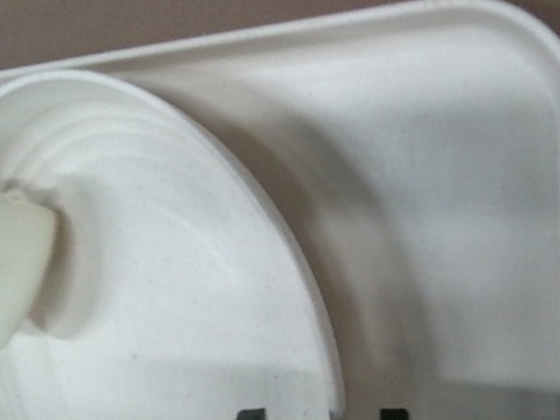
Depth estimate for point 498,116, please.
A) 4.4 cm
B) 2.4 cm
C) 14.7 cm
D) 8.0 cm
C) 14.7 cm
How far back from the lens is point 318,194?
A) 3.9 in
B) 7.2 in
B) 7.2 in
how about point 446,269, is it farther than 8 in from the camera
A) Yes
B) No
B) No
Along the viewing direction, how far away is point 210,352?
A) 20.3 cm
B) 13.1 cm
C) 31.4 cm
A) 20.3 cm
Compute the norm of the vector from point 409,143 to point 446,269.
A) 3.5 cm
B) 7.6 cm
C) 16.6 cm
A) 3.5 cm
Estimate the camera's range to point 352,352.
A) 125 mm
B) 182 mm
B) 182 mm
